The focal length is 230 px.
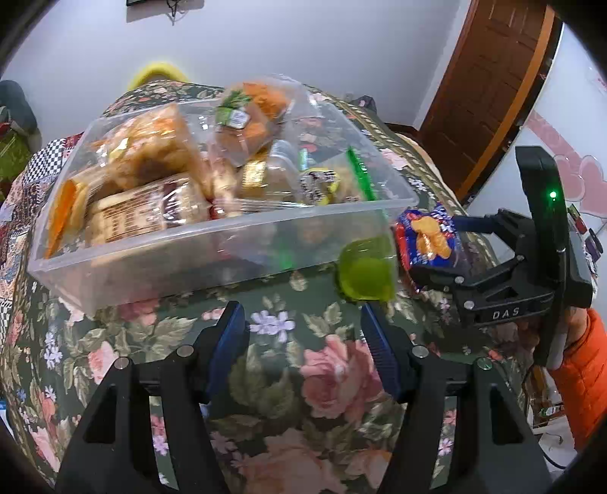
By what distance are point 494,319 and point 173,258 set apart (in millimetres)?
197

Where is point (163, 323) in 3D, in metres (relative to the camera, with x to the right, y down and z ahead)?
(-0.095, 0.052, 0.130)

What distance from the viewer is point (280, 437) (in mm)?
102

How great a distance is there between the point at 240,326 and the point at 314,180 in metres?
0.11

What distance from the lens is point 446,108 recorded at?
56.89 inches

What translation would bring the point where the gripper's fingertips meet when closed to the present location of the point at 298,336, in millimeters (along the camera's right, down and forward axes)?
(-4, 24, 13)

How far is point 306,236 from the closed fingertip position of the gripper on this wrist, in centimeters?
4.0

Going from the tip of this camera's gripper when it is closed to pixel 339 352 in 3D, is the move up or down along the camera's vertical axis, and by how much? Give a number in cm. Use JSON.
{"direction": "down", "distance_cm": 3.6}

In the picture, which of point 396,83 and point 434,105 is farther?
point 434,105

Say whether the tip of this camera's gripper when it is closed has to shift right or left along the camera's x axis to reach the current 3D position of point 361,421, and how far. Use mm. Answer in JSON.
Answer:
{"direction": "right", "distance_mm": 37}

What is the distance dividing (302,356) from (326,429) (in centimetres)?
5.2

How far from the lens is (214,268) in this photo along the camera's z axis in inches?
5.18

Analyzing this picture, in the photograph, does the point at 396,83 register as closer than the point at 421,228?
No

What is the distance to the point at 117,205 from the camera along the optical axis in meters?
0.09

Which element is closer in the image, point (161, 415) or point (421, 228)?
point (161, 415)

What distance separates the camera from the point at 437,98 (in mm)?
1484

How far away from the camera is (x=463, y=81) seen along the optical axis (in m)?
1.18

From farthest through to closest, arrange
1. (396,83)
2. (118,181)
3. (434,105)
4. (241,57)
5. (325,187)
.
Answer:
(434,105)
(396,83)
(241,57)
(325,187)
(118,181)

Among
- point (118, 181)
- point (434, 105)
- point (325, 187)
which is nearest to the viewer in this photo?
point (118, 181)

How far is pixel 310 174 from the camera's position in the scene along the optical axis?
0.538ft

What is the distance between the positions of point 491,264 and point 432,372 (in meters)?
0.27

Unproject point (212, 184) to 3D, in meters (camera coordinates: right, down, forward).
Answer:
(-0.063, -0.041, 0.147)

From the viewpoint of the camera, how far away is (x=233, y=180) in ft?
0.49

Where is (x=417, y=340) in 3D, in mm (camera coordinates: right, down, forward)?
(90, 75, 159)

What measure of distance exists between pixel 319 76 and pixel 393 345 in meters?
1.61

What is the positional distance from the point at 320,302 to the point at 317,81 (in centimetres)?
156.5

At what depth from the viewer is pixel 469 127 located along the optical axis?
4.295 feet
